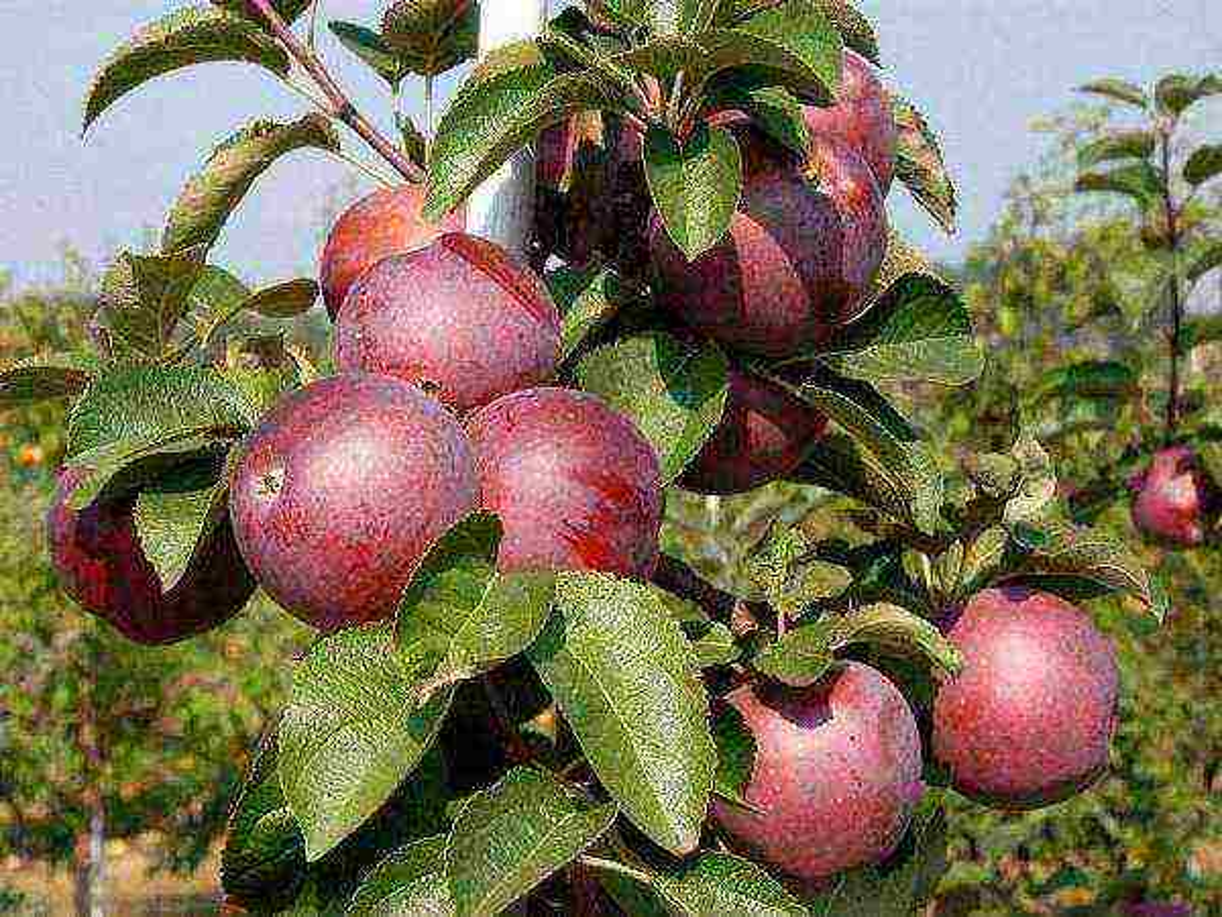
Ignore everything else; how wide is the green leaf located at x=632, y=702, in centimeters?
Something like 4.1 centimeters.

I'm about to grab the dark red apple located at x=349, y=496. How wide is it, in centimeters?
Best guess: 7.8 centimeters.

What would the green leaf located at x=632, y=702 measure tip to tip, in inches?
Estimated 3.6 inches.

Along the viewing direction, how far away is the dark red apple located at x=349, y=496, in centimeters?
Its depth is about 71.8 centimeters.

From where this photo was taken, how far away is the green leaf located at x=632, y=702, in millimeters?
About 716 millimeters from the camera.

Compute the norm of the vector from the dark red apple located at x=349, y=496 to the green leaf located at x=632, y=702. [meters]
roughly 0.107 meters

